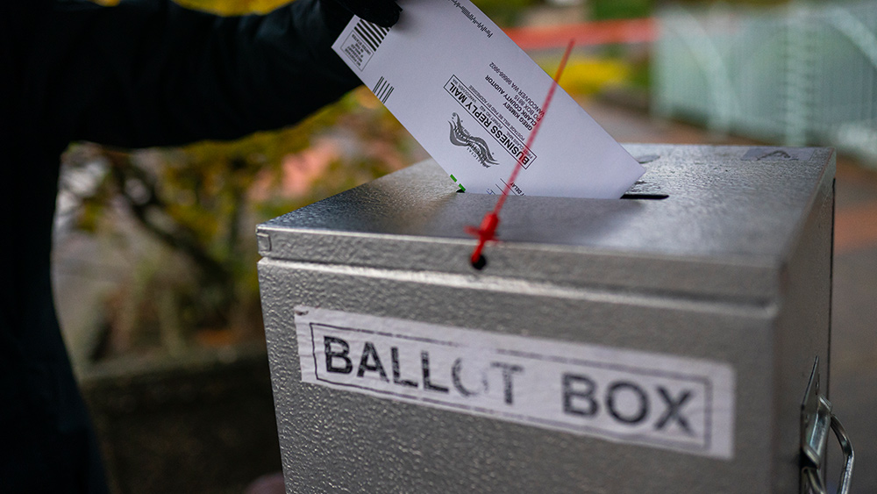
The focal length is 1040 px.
Input: Quick question, how long is the white label sticker? Answer in a sentence.
Output: The object referred to as the white label sticker is roughly 12.2 inches long.
Input: What would a ruler say the metal box lid is, lengthwise? Answer in a sentence.
Output: The estimate for the length of the metal box lid is 16.4 inches.
Input: Tell me the distance between the white label sticker @ (x=524, y=381) and the metal box lid @ (x=586, y=236). Answer in a sentence.
Output: The estimated distance from the metal box lid @ (x=586, y=236) to the white label sticker @ (x=524, y=381) is 4.4 inches.
